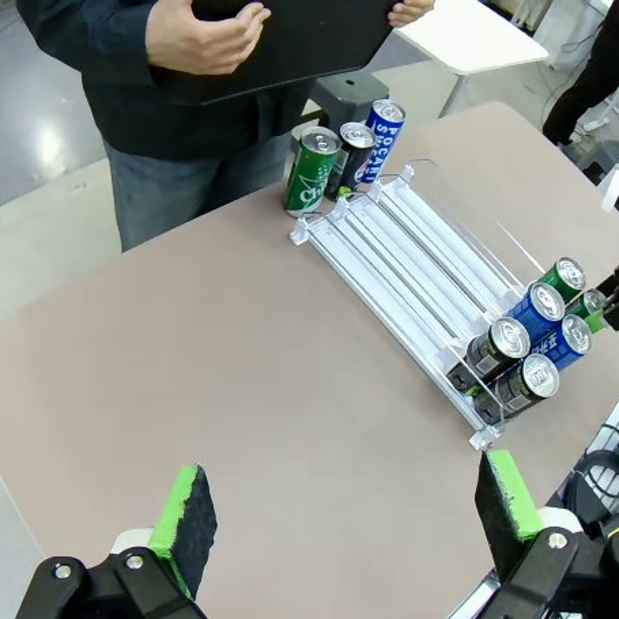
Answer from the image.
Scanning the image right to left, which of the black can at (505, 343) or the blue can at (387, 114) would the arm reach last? the blue can
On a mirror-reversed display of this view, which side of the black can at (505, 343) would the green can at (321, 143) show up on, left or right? right
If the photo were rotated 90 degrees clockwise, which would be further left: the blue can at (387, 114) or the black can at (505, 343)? the black can
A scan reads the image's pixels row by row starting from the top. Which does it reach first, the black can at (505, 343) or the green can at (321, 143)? the green can
